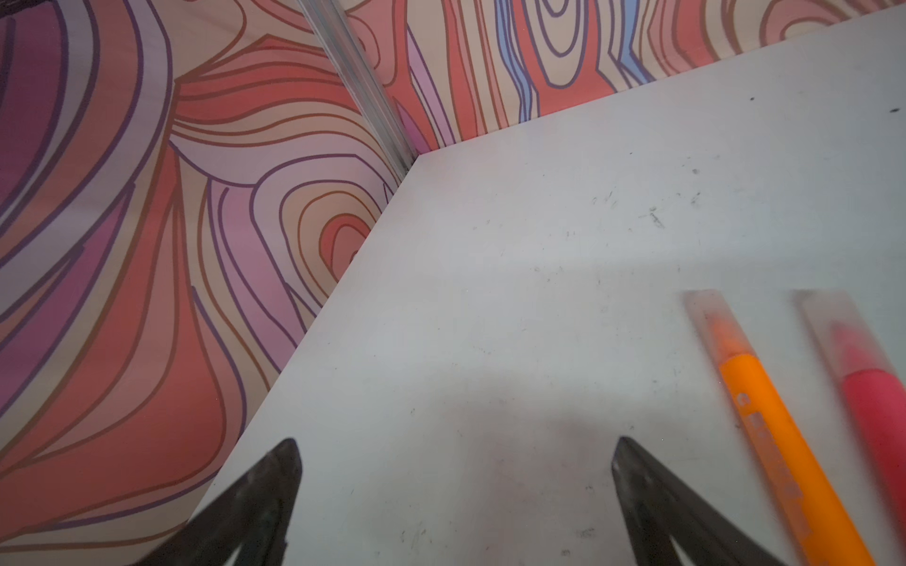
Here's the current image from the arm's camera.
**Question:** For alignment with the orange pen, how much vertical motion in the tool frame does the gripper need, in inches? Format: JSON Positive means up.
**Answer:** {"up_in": -1.0}

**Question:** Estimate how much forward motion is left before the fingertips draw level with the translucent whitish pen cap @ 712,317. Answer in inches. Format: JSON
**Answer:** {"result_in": 2.7}

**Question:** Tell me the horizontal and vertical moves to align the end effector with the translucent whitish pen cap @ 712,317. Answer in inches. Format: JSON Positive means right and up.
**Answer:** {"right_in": 5.0, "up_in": 0.1}

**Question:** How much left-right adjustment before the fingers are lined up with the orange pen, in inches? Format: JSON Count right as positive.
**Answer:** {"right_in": 4.6}

